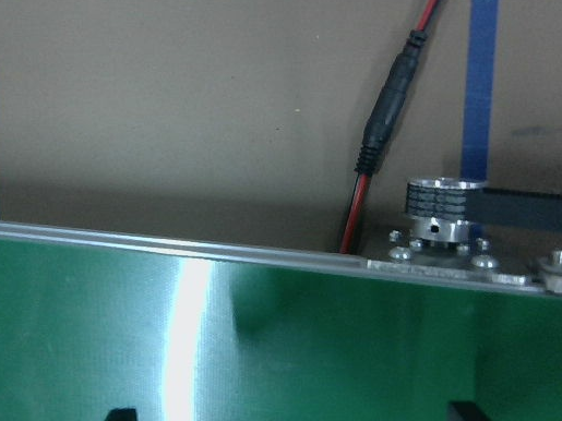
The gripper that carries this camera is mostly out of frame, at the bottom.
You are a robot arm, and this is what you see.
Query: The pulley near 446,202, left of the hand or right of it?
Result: Right
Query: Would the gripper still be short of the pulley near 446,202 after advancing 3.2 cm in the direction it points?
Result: No
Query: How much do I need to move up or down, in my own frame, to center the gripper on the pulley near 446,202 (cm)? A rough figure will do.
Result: Up: 7 cm
